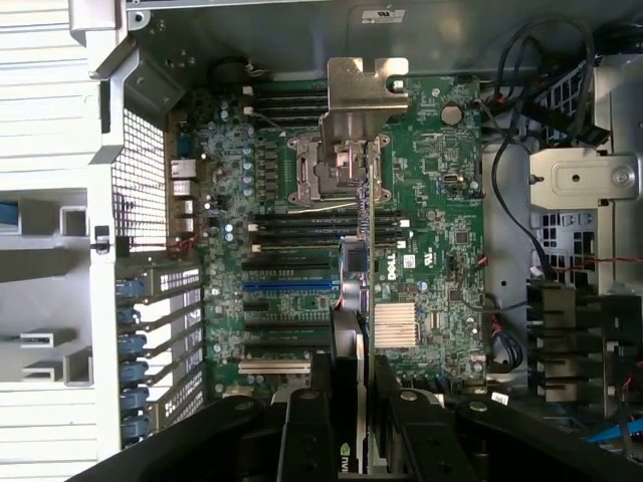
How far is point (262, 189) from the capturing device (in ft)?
1.32

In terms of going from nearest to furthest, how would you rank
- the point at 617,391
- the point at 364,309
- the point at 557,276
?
the point at 364,309
the point at 617,391
the point at 557,276

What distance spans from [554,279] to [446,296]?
100 mm

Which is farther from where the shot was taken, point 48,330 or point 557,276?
point 48,330

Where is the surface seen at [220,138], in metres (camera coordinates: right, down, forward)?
(-0.103, -0.109, 0.403)

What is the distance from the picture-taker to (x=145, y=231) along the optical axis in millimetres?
315

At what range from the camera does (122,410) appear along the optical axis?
26.4 centimetres

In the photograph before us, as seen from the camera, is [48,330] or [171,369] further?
[48,330]

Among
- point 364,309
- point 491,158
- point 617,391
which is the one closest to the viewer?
point 364,309

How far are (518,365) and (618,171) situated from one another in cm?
19.4

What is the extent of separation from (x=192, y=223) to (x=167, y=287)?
8.6cm

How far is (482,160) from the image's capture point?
1.334ft

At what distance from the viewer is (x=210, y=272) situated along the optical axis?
40.5cm

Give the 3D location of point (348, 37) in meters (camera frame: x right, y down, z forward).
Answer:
(0.021, -0.169, 0.321)

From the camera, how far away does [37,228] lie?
1.331 ft

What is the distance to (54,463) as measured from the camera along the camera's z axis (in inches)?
16.92

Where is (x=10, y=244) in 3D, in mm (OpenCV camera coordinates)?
(-337, -1, 424)

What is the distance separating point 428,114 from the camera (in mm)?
395

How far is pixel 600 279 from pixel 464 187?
14.3 cm

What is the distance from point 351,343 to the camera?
14.6 centimetres

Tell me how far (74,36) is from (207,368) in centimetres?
30.6

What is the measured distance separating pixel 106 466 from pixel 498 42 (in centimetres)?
38.5

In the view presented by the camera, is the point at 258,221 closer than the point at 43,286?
Yes
